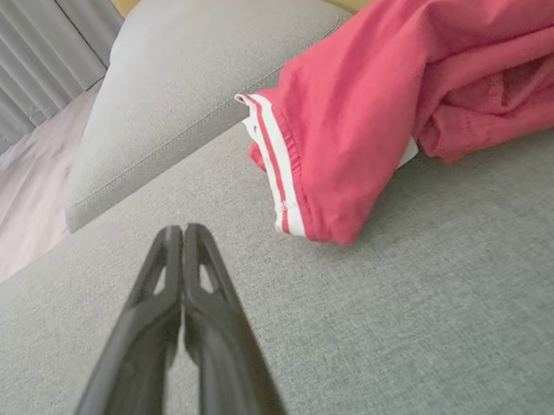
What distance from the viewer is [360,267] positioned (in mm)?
226

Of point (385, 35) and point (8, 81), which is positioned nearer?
point (385, 35)

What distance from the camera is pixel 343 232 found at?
0.226 metres

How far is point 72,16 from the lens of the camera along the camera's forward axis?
10.879ft

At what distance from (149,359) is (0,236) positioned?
7.175 feet

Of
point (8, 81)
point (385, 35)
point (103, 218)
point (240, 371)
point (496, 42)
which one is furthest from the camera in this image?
point (8, 81)

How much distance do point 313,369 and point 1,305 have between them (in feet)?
1.181

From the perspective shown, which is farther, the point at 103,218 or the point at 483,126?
the point at 103,218

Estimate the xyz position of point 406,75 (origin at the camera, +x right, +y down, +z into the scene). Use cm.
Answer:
(5.7, -6.0, 21.2)

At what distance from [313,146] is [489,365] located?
123 mm

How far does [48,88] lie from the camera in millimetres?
3539

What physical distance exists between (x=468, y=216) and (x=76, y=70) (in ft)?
13.054

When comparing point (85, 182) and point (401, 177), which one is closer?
point (401, 177)

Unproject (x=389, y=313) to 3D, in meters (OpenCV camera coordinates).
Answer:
(0.047, 0.046, 0.202)

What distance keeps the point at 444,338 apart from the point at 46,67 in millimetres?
4075

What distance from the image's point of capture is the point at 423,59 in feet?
0.689

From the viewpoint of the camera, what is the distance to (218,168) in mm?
375

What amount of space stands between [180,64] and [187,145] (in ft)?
0.698

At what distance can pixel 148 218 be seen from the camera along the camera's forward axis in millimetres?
365

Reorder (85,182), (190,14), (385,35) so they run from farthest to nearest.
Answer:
1. (190,14)
2. (85,182)
3. (385,35)

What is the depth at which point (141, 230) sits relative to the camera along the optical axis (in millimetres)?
352

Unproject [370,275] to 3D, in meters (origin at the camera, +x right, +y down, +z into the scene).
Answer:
(0.042, 0.032, 0.220)

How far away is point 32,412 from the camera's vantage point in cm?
25.0
